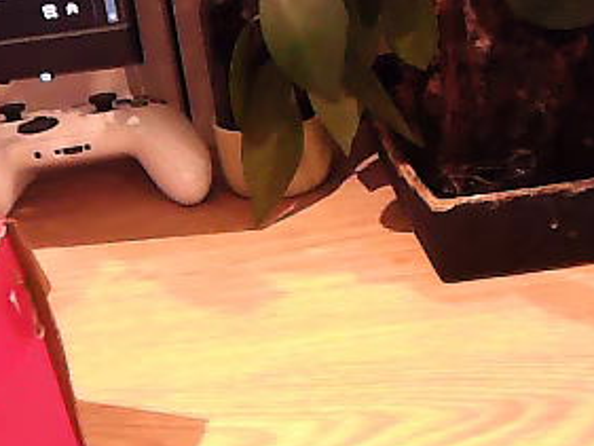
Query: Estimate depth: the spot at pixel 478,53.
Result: That's 48.5cm.
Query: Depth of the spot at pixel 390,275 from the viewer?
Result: I'd estimate 46.7cm.
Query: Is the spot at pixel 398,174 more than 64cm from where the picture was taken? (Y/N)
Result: N
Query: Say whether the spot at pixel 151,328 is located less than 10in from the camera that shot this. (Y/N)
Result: N
